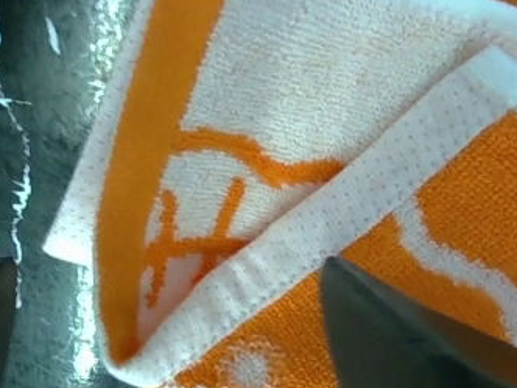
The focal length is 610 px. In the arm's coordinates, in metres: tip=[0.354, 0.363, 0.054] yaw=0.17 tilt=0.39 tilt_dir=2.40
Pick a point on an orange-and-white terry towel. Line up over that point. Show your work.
Orange-and-white terry towel: pixel (318, 100)
Spot straight below the gripper: (178, 245)
Error right in the picture ≈ 0.031 m
Error up in the picture ≈ 0.037 m
Picture right, in the arm's axes = (cos(yaw), sin(yaw)) = (cos(0.17), sin(0.17)) = (0.986, 0.169)
Picture up, in the arm's axes = (-sin(yaw), cos(yaw)) = (-0.169, 0.986)
Move = error right · picture right + error up · picture up = 0.031 · (0.986, 0.169) + 0.037 · (-0.169, 0.986) = (0.024, 0.042) m
New position = tip + move = (0.354, 0.363) + (0.024, 0.042) = (0.378, 0.405) m
Length of the move = √(0.024² + 0.042²) = 0.048 m
Lined up to begin with (within 0.02 m)? 0.048 ≥ 0.02, so no
